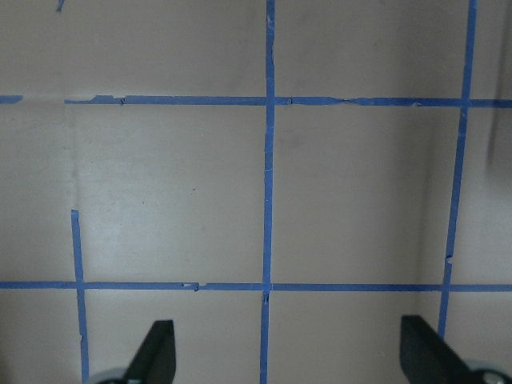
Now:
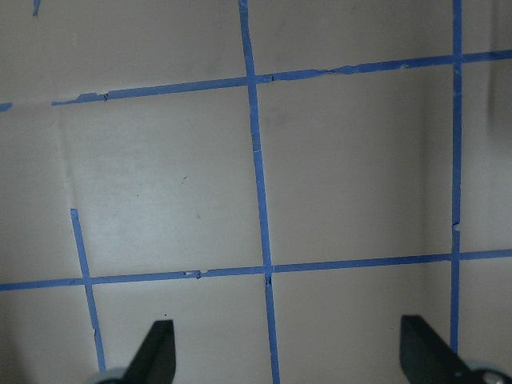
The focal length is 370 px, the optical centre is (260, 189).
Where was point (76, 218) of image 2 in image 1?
[76, 220]
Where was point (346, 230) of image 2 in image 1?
[346, 254]
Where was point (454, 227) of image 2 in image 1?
[447, 260]
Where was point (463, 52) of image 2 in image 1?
[470, 97]
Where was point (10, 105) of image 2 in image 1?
[20, 98]
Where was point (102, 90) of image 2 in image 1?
[120, 93]
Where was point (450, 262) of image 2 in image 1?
[440, 293]
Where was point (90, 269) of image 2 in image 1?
[84, 273]
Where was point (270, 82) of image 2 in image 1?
[289, 105]
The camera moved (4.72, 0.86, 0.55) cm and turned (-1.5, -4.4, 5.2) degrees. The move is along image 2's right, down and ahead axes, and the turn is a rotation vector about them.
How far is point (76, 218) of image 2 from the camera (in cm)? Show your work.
Match in image 1: (76, 220)
Lens distortion: small
Corrected for the turn = (76, 220) rotated by (1.5, 4.4, -5.2) degrees = (114, 224)
Disparity in x = 114 - 76 = 38 px
Pixels from centre = 114 - 260 = -146 px
Depth = (focal length * move right - pixels from centre * move ahead) / disparity = (370 * 4.72 - (-146) * 0.55) / 38 = (1746.4 - (-80.3)) / 38 = 1826.7 / 38 = 48.1 cm
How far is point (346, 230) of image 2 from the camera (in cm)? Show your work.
Match in image 1: (346, 254)
Lens distortion: small
Corrected for the turn = (346, 254) rotated by (1.5, 4.4, -5.2) degrees = (381, 236)
Disparity in x = 381 - 346 = 35 px
Pixels from centre = 381 - 260 = 121 px
Depth = (focal length * move right - pixels from centre * move ahead) / disparity = (370 * 4.72 - 121 * 0.55) / 35 = (1746.4 - 66.55) / 35 = 1679.85 / 35 = 48.0 cm
